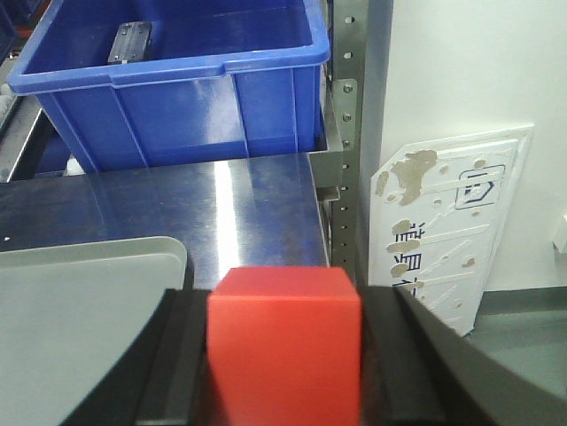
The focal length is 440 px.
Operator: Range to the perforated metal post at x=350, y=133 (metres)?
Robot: I'd estimate 0.725 metres.
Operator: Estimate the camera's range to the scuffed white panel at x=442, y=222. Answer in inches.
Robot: I'd estimate 37.4 inches.
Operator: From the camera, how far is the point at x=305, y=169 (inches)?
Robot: It's roughly 21.4 inches from the lens.
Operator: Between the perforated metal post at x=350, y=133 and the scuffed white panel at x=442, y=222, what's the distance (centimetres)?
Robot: It's about 36.0 centimetres.
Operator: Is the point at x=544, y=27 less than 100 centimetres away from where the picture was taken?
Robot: yes
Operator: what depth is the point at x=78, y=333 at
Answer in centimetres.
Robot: 39.0 centimetres, roughly.
